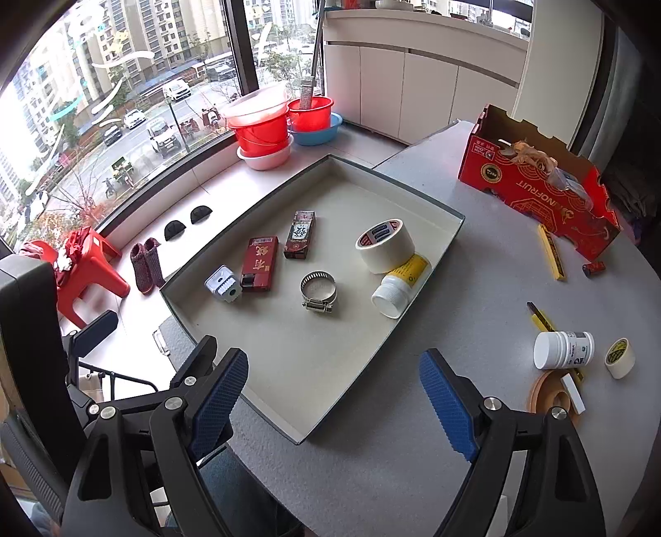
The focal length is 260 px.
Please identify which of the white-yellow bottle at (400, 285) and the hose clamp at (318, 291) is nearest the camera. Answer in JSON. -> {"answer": "white-yellow bottle"}
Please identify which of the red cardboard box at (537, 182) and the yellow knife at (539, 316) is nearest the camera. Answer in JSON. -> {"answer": "yellow knife"}
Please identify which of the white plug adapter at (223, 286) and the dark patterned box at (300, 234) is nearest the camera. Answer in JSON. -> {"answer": "white plug adapter"}
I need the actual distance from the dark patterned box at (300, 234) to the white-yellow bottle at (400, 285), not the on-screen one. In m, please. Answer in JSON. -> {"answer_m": 0.126}
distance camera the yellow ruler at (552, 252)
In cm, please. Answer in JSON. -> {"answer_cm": 26.5}
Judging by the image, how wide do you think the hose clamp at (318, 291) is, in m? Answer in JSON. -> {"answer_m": 0.036}
